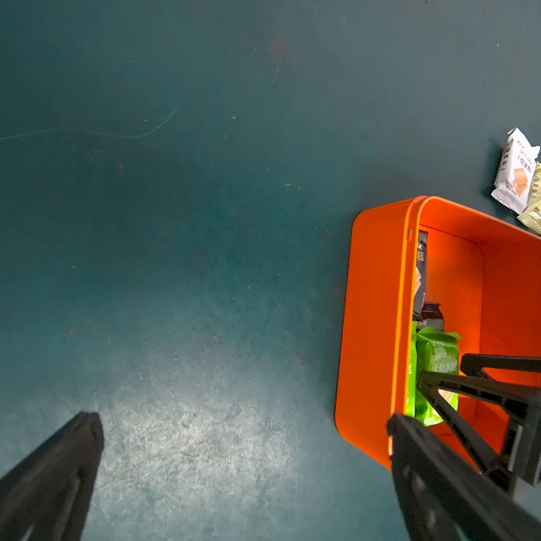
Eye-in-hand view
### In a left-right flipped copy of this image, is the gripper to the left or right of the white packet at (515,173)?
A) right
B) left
A)

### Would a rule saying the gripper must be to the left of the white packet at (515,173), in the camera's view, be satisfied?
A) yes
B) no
A)

